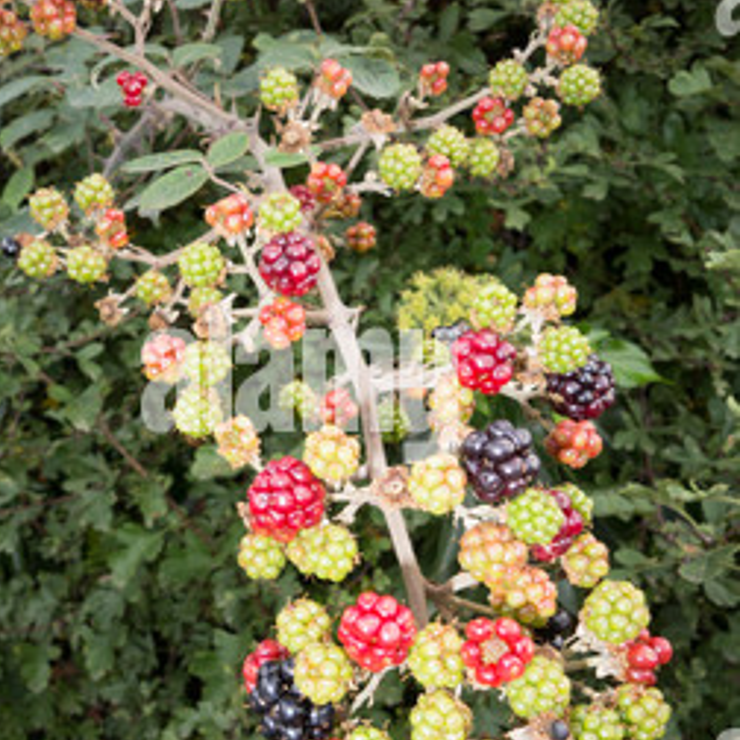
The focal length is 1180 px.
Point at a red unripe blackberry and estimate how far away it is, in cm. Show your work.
Position in the image: (286, 500)
Edges: (268, 532), (300, 459)
Span in pixels = √((300 − 268)² + (532 − 459)²) = 80 px
Real span ≈ 1.6 cm
Distance from the camera = focal length × real span ÷ span in pixels = 1180 × 1.6 ÷ 80 = 23.6 cm
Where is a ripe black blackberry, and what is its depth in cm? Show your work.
Position in the image: (289, 709)
Edges: (259, 668), (315, 738)
Span in pixels = √((315 − 259)² + (738 − 668)²) = 90 px
Real span ≈ 1.8 cm
Distance from the camera = focal length × real span ÷ span in pixels = 1180 × 1.8 ÷ 90 = 23.6 cm
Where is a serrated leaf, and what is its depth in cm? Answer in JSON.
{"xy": [4, 98], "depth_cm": 31.8}
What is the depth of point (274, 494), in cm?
23.1
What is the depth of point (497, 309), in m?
0.241
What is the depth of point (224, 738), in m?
0.418
